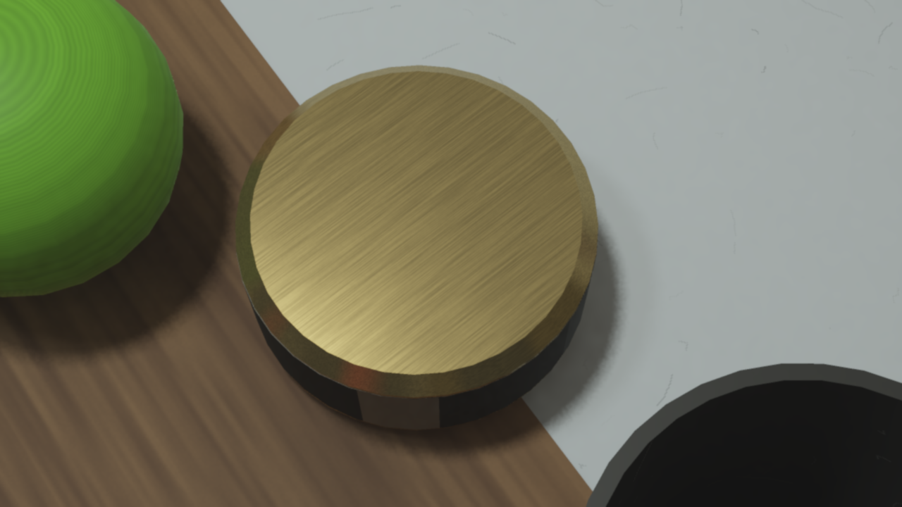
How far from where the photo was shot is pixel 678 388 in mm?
354

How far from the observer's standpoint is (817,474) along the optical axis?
0.28 meters

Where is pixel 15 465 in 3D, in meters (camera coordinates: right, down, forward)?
(-0.105, 0.051, 0.346)

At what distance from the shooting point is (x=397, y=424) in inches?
13.43

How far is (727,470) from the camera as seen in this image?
277 millimetres

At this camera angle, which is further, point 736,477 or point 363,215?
point 363,215

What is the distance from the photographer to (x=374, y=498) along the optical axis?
343 millimetres

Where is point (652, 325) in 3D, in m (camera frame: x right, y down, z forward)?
(0.051, 0.018, 0.361)

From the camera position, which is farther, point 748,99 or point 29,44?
point 748,99

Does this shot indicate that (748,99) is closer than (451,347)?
No

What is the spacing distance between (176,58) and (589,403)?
14.6 centimetres

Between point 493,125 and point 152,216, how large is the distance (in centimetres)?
8.3

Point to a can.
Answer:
(417, 246)

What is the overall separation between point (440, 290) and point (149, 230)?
0.07 m

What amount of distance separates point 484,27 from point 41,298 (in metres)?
0.14

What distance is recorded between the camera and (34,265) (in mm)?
320

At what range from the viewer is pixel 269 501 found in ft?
1.12

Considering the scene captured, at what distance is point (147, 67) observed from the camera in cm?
32.7
